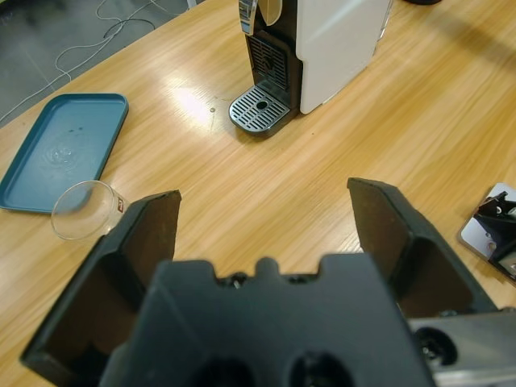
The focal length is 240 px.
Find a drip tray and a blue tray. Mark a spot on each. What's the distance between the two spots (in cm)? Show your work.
Drip tray: at (255, 110), depth: about 38.2 cm
Blue tray: at (65, 149), depth: about 40.6 cm
Gap across the image: about 33.0 cm
Depth gap = 40.6 - 38.2 = 2.4 cm
Total distance = sqrt(gap across the image^2 + depth gap^2) = sqrt(33.0^2 + 2.4^2) = 33.1 cm
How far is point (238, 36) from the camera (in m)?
0.495
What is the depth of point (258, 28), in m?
0.277
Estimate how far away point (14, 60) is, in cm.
183.3
